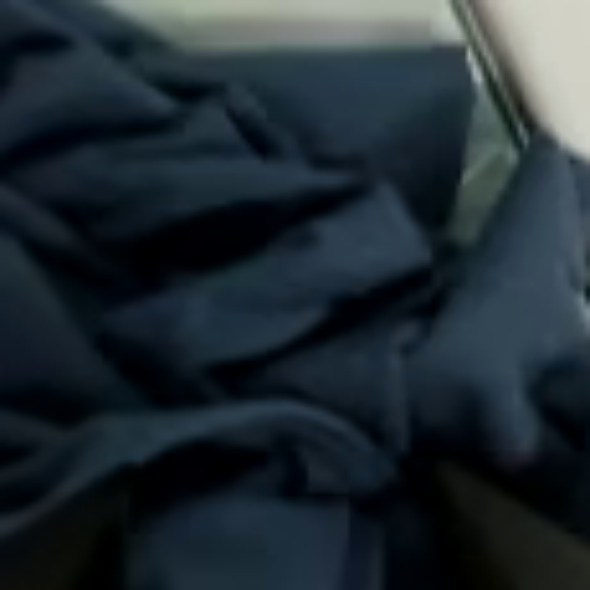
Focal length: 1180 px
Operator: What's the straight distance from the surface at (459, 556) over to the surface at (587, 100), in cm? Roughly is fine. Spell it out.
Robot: Nineteen centimetres
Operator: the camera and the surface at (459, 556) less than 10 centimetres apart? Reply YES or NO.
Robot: NO
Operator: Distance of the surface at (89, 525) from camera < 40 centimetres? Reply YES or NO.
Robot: YES
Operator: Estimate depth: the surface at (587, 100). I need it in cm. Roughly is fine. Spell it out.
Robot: Thirty-four centimetres
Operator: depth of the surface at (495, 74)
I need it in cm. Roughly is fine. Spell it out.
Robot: Thirty-three centimetres
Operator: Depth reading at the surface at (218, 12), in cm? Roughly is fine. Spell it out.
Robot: Thirty-one centimetres
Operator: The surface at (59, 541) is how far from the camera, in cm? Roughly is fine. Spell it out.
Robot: Sixteen centimetres
